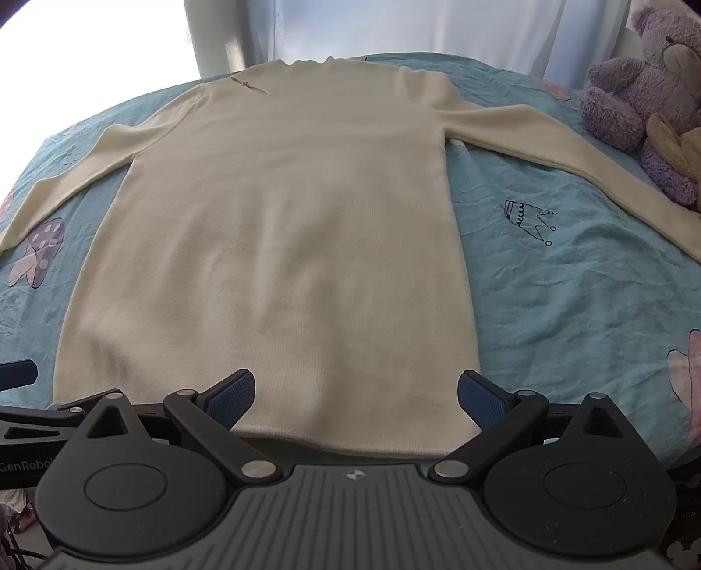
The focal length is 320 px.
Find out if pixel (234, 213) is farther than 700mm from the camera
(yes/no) No
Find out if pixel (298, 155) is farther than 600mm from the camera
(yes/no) No
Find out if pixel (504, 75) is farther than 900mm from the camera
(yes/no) No
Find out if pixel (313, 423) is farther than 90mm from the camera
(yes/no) Yes
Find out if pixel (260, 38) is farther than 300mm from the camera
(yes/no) Yes
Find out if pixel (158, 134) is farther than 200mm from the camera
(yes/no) Yes
